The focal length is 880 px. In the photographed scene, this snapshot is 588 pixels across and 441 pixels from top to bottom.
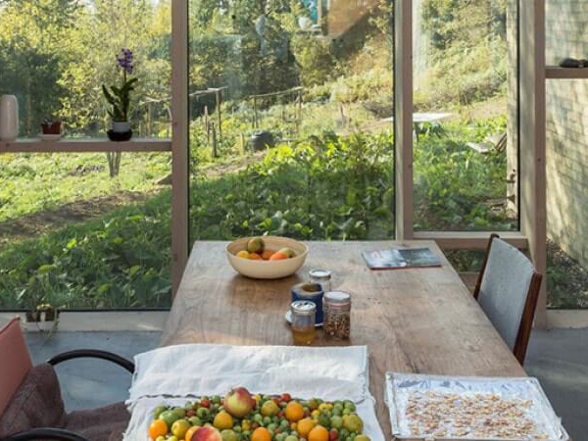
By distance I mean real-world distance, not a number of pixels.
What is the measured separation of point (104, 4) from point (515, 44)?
229 cm

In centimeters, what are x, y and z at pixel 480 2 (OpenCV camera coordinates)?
(103, -121, 488)

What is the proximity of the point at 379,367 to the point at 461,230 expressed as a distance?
303 centimetres

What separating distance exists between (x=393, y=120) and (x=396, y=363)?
296 cm

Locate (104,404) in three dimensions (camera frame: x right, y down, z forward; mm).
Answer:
(-790, 766, 3631)

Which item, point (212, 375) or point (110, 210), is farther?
point (110, 210)

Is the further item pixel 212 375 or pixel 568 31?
pixel 568 31

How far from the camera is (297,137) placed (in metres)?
4.97

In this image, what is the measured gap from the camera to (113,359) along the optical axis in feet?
8.33

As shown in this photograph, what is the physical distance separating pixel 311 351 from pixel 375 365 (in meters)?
0.17

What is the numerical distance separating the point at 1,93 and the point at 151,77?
32.5 inches

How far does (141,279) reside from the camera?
4.96 meters

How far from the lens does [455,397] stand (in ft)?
6.19

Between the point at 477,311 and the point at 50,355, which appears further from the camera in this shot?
the point at 50,355

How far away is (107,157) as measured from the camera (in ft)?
16.1

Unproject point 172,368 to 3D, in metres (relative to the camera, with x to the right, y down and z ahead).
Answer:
(-0.29, 0.35, 2.06)

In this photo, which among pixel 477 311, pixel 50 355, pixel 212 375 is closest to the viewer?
pixel 212 375

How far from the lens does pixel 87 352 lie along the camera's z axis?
2526mm

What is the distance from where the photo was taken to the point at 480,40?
16.1 feet

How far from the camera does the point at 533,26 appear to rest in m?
4.65

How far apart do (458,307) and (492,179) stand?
2517mm

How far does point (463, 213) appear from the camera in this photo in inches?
198

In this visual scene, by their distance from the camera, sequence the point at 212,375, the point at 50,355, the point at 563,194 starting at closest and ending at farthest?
the point at 212,375 → the point at 50,355 → the point at 563,194
